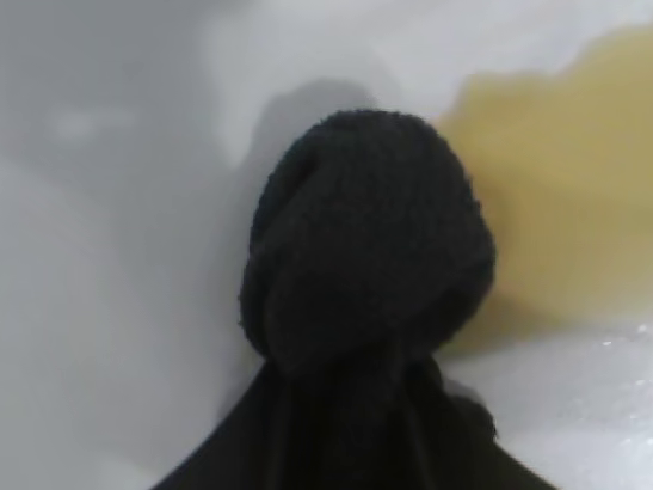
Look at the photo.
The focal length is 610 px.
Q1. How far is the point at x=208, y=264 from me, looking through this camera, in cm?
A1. 14 centimetres

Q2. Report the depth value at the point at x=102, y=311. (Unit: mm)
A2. 148 millimetres

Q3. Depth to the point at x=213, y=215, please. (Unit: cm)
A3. 14 centimetres

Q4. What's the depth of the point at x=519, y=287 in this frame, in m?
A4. 0.13 metres

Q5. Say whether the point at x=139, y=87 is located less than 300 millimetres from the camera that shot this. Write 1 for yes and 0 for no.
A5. 1

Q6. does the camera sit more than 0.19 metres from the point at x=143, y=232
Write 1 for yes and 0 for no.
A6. 0

